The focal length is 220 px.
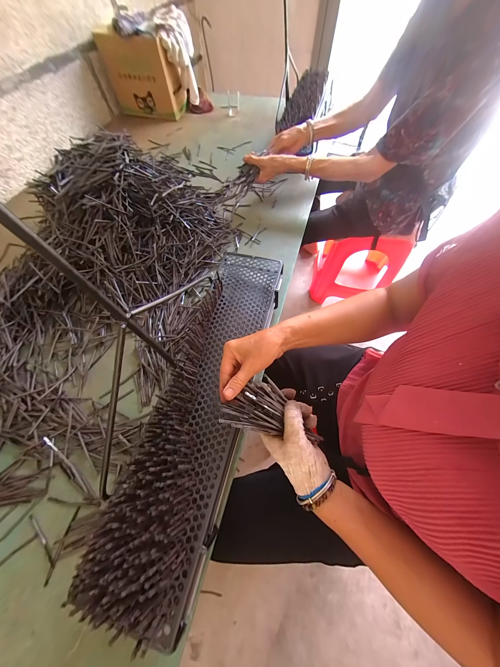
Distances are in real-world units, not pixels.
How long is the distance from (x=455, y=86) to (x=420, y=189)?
290 mm

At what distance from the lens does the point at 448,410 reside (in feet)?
0.681

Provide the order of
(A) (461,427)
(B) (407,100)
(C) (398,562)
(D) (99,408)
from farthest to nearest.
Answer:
(B) (407,100) > (D) (99,408) > (C) (398,562) > (A) (461,427)

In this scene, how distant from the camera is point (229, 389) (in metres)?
0.304

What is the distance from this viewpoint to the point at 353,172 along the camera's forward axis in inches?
24.13

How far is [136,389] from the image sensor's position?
1.506ft

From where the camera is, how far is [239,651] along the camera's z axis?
0.688 metres

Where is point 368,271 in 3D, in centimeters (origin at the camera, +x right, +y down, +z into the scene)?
(77.8, -40.4, 140.8)

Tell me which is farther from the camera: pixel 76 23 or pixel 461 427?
pixel 76 23

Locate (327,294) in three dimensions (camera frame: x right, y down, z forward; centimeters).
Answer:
(43.7, -22.2, 122.0)

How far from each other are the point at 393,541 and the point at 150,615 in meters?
0.287

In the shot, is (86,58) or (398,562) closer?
(398,562)

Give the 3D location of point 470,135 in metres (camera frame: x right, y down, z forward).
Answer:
(0.573, -0.514, 0.560)

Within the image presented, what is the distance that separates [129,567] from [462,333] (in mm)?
439

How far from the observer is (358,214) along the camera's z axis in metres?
0.800

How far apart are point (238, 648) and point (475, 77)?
1619 millimetres

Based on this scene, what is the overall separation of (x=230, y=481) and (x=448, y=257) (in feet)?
1.484

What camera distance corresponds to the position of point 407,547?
245 millimetres

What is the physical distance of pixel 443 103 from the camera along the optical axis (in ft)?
1.533

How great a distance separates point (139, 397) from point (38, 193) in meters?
0.599

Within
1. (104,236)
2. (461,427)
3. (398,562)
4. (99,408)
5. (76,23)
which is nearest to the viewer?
(461,427)

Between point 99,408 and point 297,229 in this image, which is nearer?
point 99,408

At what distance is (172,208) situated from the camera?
571mm
